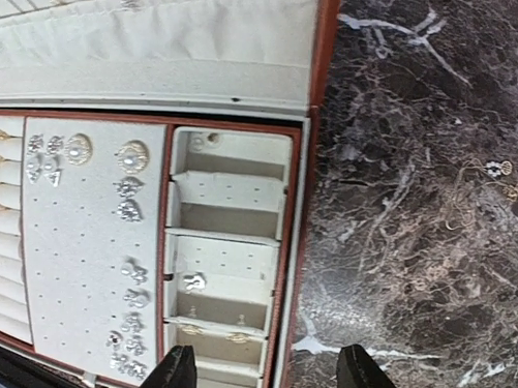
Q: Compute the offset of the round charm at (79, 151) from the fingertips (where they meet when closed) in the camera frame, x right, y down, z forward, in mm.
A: [-95, -68, 70]
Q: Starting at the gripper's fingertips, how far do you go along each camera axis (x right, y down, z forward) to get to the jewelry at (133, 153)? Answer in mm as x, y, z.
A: [-63, -66, 68]
